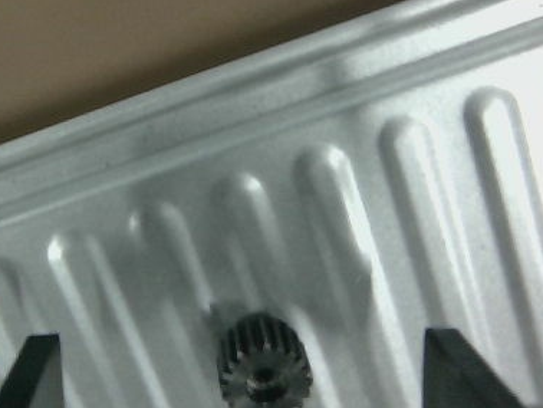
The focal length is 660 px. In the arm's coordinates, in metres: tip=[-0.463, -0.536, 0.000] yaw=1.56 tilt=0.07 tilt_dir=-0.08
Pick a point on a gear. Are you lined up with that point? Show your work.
Gear: at (265, 369)
Spot straight below the gripper: (240, 357)
Error right in the picture ~ 0.005 m
Error up in the picture ~ 0.001 m
Picture right, in the arm's axes = (cos(yaw), sin(yaw)) = (cos(1.56), sin(1.56)) = (0.011, 1.000)
Picture up, in the arm's axes = (-sin(yaw), cos(yaw)) = (-1.000, 0.011)
Move = error right * picture right + error up * picture up = 0.005 * (0.011, 1.000) + 0.001 * (-1.000, 0.011) = (-0.001, 0.005) m
Target = tip + move = (-0.463, -0.536) + (-0.001, 0.005) = (-0.464, -0.531) m
Length of the move = sqrt((-0.001)**2 + 0.005**2) = 0.005 m
Lined up (within 0.02 m)? 0.005 < 0.02, so yes
